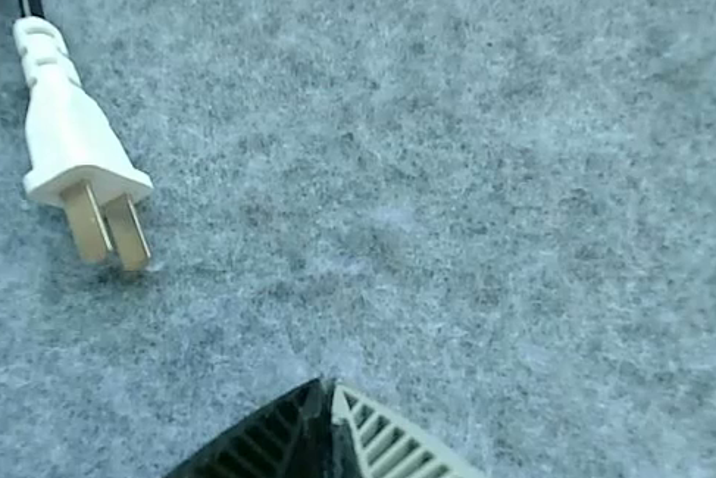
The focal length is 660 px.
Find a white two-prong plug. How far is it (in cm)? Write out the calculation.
Position in the image: (83, 174)
Endpoints: (24, 178), (109, 126)
Size in pixels = √((109 - 24)² + (178 - 126)²) = 100 px
Real size ≈ 1.9 cm
Distance = focal length × real size / size in pixels = 660 × 1.9 / 100 = 12.5 cm
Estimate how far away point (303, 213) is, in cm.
13.4
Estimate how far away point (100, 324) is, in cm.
13.4
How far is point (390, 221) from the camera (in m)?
0.133
